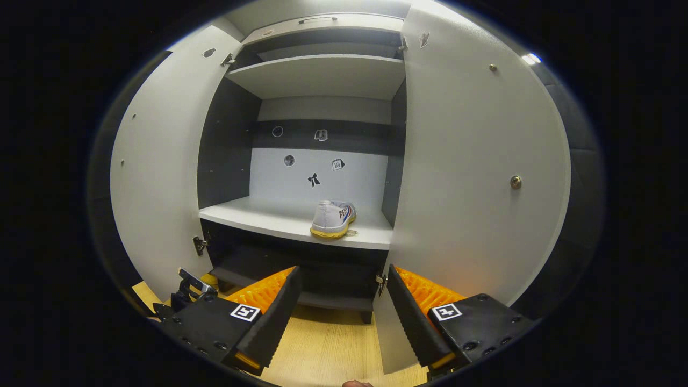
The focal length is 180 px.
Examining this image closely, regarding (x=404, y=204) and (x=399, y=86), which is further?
(x=399, y=86)

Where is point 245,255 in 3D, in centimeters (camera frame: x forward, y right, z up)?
(46.7, -32.8, -21.4)

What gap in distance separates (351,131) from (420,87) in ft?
1.131

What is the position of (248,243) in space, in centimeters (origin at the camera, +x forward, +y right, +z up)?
(54.8, -36.0, -19.6)

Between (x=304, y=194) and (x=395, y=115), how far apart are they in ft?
1.360

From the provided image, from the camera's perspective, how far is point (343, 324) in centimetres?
34.6

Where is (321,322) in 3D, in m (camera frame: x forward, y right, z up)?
(0.349, -0.066, -0.386)

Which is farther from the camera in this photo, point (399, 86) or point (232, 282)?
point (399, 86)

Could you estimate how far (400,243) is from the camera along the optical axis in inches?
10.31

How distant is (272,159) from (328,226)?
1.339 ft

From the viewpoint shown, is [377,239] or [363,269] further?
[363,269]

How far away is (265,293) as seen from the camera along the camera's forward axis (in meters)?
0.091

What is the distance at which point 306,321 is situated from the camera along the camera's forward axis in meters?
0.343

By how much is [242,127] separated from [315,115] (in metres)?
0.256

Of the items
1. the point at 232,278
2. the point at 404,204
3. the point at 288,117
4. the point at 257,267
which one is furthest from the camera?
the point at 288,117

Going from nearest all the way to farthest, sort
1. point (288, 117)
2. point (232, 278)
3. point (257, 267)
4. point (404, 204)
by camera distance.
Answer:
point (404, 204), point (232, 278), point (257, 267), point (288, 117)

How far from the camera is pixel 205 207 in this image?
1.156ft

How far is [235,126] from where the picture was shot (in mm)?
414

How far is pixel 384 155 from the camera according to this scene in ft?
1.778

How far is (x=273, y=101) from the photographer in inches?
20.30

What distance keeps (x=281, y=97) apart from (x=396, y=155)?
491mm

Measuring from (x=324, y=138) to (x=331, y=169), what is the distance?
0.394 ft

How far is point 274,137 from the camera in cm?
54.5
